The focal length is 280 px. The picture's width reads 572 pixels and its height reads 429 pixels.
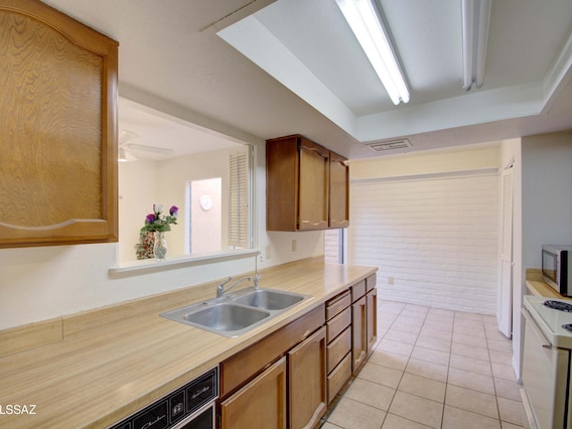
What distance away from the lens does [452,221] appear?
432 cm

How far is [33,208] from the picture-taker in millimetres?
841

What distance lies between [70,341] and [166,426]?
0.59 m

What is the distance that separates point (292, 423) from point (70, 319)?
4.09 feet

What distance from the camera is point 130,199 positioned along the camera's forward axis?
4.58 meters

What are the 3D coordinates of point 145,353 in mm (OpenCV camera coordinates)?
(-541, 534, 1065)

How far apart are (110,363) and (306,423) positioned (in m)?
1.28

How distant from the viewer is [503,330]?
3.46 meters

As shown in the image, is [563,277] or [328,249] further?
[328,249]

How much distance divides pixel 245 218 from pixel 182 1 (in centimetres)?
172

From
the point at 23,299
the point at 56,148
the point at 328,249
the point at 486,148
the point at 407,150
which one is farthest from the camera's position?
the point at 328,249

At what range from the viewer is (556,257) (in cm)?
209

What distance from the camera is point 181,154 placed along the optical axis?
4.55m

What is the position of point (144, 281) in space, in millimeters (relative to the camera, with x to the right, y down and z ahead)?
(-783, 368, 1530)

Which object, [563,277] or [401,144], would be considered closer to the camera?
[563,277]

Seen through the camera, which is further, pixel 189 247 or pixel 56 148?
pixel 189 247

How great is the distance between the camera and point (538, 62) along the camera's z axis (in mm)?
1748

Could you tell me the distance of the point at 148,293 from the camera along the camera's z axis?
61.1 inches

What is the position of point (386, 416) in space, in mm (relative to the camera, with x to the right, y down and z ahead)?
(701, 1426, 2052)

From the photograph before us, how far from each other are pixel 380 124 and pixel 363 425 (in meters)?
2.29

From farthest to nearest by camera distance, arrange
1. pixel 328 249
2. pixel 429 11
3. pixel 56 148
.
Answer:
pixel 328 249 → pixel 429 11 → pixel 56 148

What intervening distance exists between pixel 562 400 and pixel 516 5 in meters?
1.84

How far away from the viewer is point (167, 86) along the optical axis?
1468 millimetres
